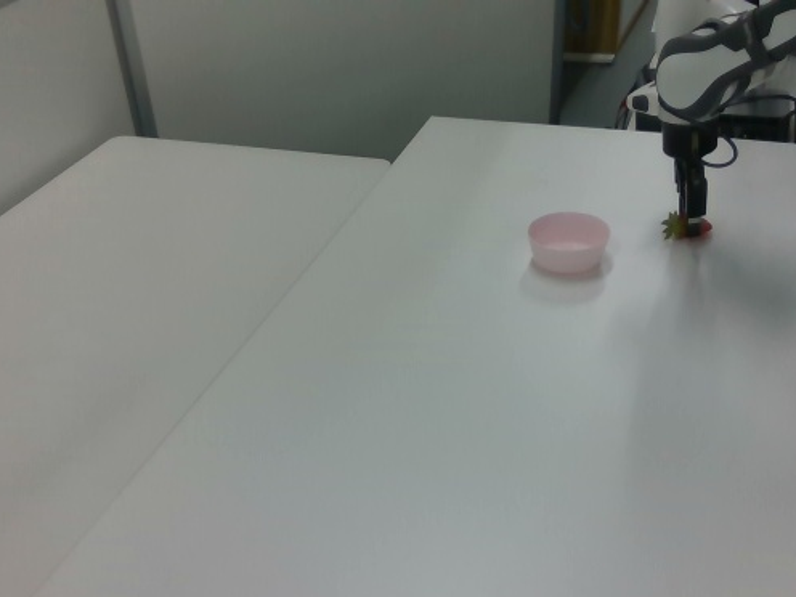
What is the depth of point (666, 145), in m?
1.381
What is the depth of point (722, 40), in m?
1.128
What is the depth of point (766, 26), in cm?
108.2
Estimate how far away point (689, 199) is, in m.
1.374
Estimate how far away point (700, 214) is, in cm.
139.0
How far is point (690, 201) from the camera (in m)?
1.375
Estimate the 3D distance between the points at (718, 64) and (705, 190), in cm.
24.7
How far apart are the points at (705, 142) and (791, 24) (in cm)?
29.9
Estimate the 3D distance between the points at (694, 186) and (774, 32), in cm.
30.3
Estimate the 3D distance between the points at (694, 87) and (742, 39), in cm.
8.2
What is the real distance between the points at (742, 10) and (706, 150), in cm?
20.2
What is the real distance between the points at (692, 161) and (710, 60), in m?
0.236
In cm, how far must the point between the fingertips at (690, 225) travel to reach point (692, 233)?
4.5
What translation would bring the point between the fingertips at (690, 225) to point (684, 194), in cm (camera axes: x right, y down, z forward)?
-3.0, -3.4, -6.2
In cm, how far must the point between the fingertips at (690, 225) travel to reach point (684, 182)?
8.6
